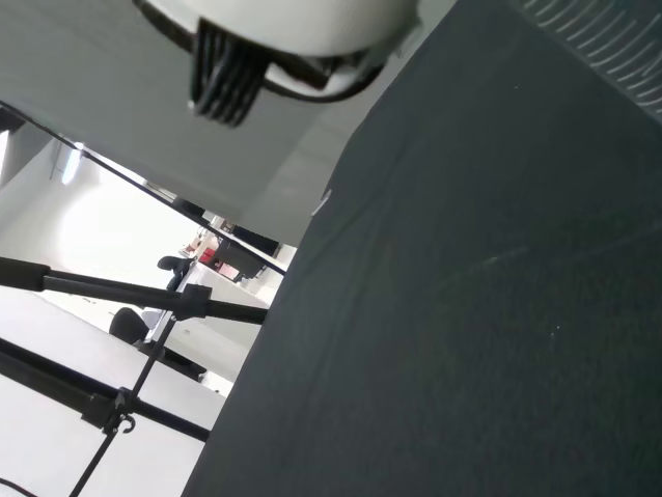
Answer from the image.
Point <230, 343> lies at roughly 2.53 meters from the camera.
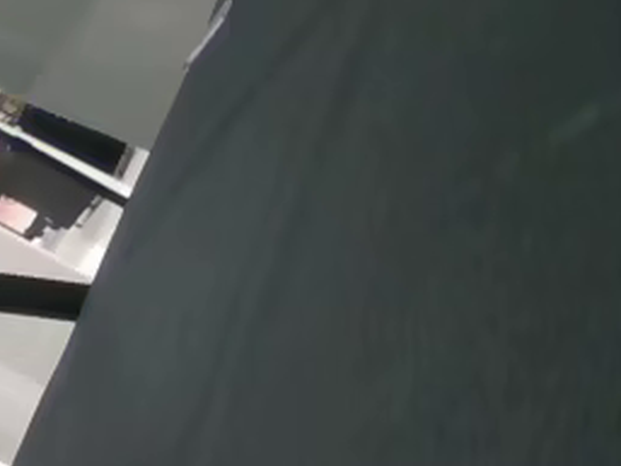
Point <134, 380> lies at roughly 0.48 meters from the camera.
